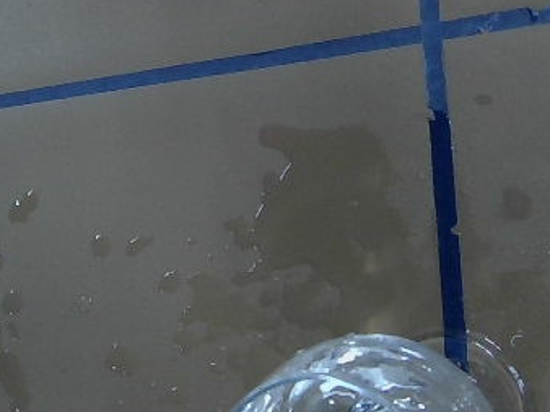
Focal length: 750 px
Prompt: If I'm looking through this camera, how far away is point [64, 17]?
(A) 19.0 inches (B) 10.4 inches
Response: (A)

Prompt: Can you tell how far point [145, 365] is from the camera?
(A) 9.1 inches (B) 16.9 inches
Response: (B)

Prompt: Between point [64, 17] and point [31, 214], how far is it?
(A) 2.8 inches (B) 9.5 inches (C) 5.2 inches
Response: (C)

Prompt: is point [95, 69] nearer to camera compared to point [432, 21]
(A) No (B) Yes
Response: (A)

Prompt: Point [31, 214] or point [373, 207], farther from camera?
(A) point [373, 207] (B) point [31, 214]
Response: (B)

Prompt: Estimate the camera's range to point [148, 64].
(A) 17.9 inches (B) 31.1 inches (C) 54.3 inches
Response: (A)

